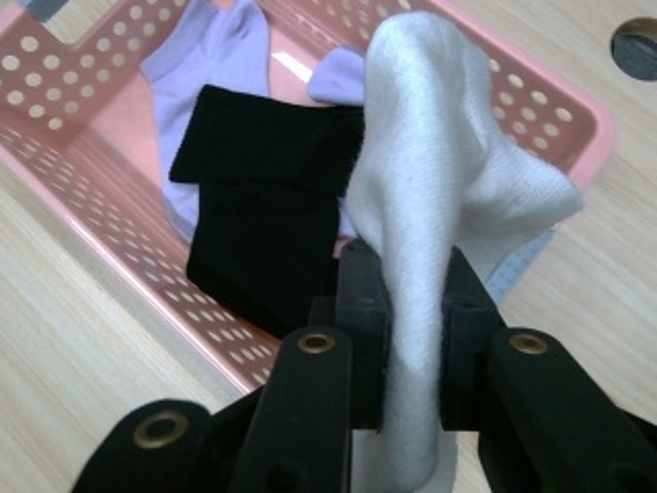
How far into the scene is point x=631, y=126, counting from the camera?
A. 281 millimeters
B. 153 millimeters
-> A.
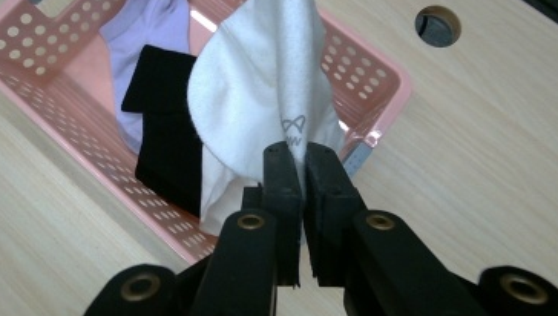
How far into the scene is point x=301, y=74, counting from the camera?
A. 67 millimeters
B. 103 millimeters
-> B.
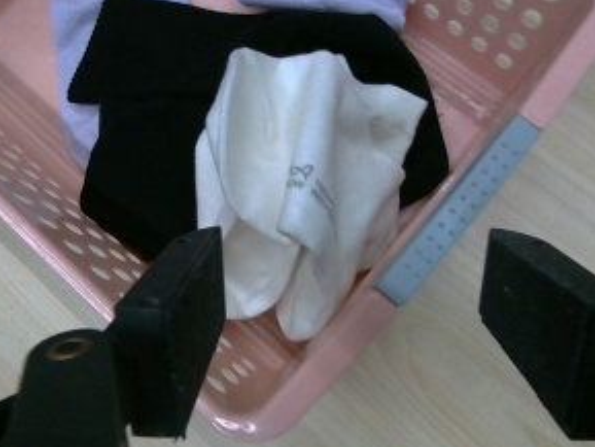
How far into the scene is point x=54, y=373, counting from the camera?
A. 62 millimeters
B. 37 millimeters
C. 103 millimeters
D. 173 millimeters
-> A.
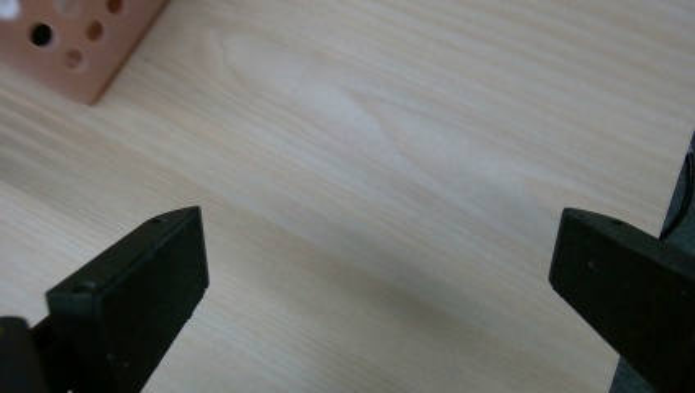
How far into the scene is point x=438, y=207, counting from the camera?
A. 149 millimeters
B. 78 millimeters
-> A.
